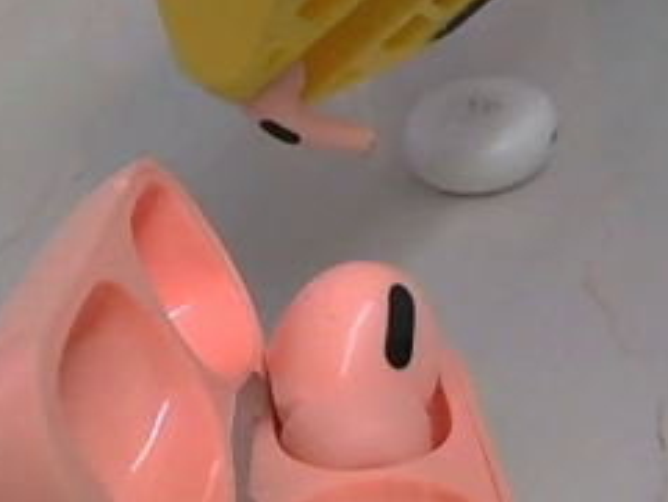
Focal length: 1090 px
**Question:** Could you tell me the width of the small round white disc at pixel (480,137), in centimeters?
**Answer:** 4.7cm

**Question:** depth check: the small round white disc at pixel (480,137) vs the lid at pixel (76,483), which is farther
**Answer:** the small round white disc

